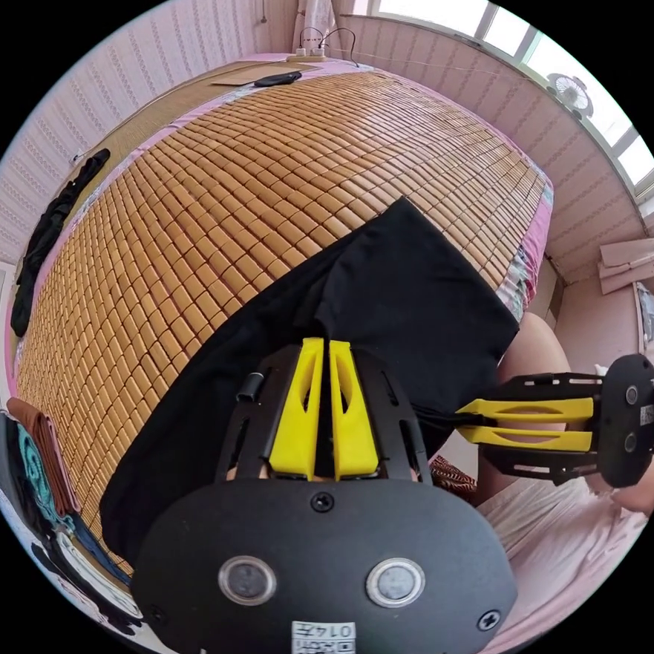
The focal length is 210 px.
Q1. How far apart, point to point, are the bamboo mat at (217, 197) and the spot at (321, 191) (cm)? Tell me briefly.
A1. Going straight from the bamboo mat at (217, 197) to the spot at (321, 191) covers 17.5cm.

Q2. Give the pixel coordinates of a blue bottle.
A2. I can't find the blue bottle in this picture.

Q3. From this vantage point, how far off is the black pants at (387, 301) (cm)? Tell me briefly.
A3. The camera is separated from the black pants at (387, 301) by 24.2cm.

